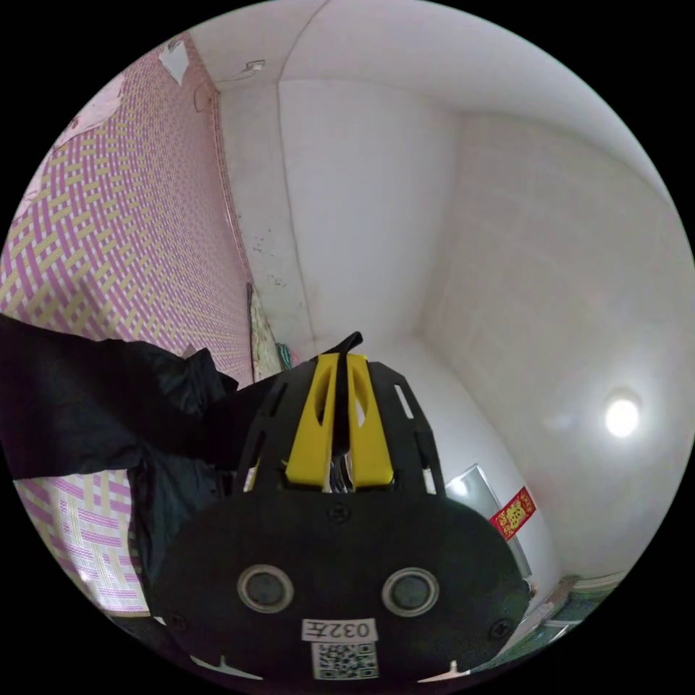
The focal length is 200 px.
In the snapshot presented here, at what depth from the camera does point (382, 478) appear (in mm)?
60

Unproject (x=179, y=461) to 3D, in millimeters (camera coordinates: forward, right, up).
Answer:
(201, -238, -148)

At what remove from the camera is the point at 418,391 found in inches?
90.63

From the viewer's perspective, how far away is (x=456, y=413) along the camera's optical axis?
6.941 feet

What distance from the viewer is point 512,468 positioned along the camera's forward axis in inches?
66.32

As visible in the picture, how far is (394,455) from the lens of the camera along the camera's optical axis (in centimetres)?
6.7

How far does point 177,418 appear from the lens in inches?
9.22

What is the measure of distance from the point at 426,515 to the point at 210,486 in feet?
1.224

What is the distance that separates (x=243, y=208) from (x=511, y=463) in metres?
3.498

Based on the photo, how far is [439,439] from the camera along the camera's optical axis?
77.79 inches

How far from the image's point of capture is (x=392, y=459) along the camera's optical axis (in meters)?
0.066

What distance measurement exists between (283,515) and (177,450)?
293 millimetres

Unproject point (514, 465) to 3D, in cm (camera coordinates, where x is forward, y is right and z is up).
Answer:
(169.9, 191.3, -128.3)

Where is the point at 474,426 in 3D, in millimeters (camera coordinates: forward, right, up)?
(2012, 1432, -811)

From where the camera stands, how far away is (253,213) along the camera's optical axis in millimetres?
1125
